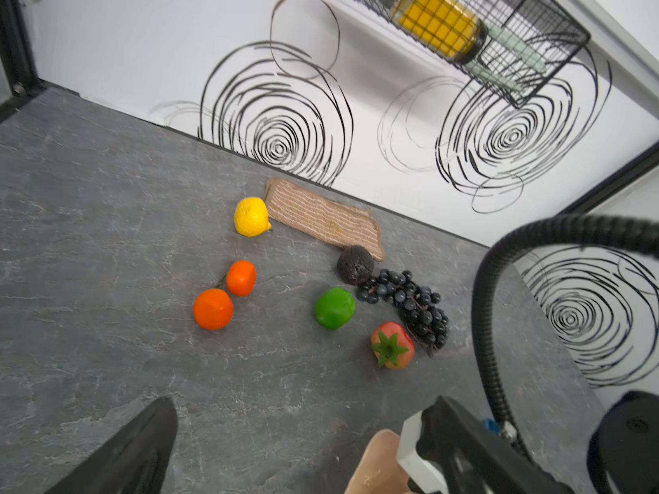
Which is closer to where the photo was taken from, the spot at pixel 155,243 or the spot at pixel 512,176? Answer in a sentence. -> It looks like the spot at pixel 155,243 is nearer.
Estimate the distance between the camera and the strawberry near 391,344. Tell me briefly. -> Approximately 14.7 in.
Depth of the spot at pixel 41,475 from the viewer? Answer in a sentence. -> The spot at pixel 41,475 sits about 7.3 in away.
